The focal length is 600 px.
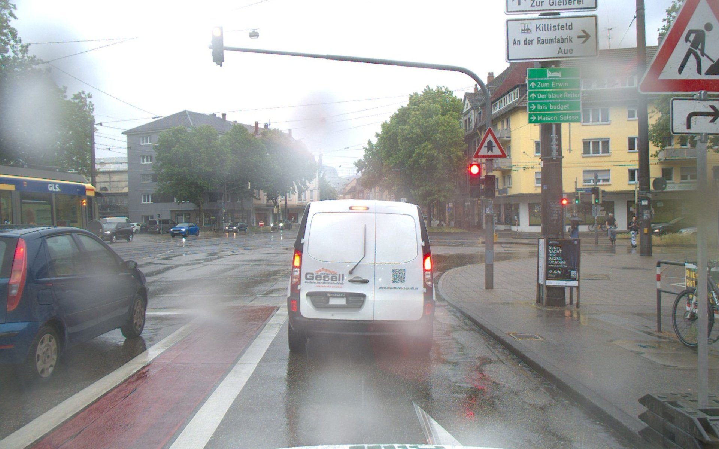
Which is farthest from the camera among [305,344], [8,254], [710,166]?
[710,166]

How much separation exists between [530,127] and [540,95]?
61cm

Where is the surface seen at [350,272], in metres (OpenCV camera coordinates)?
(-0.17, 0.56, 6.84)

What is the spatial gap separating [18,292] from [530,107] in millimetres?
8983

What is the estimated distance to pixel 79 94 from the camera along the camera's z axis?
75.5 meters

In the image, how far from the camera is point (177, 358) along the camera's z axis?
6903 mm

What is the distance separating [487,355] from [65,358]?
4.28 m

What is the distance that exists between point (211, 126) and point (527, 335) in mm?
76152

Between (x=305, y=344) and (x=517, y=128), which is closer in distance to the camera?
(x=305, y=344)

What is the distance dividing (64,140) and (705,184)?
68159 mm

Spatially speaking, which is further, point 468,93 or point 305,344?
point 468,93

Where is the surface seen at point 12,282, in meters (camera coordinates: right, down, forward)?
(-3.18, 0.53, 5.45)

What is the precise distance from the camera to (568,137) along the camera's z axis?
11.6 m

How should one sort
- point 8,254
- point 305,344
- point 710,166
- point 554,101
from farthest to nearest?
point 710,166 > point 554,101 > point 305,344 > point 8,254

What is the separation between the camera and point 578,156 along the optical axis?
11.6 m

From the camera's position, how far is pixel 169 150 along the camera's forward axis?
78661 mm

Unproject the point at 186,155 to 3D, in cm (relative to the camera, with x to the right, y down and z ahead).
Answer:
(-2241, -779, 7563)

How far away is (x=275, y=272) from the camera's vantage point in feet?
22.4

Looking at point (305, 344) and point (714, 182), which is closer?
point (305, 344)

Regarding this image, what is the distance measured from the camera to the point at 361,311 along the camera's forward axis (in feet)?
22.3

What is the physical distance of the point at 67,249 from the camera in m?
5.64

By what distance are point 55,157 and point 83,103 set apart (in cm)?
739

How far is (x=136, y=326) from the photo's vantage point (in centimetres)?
801
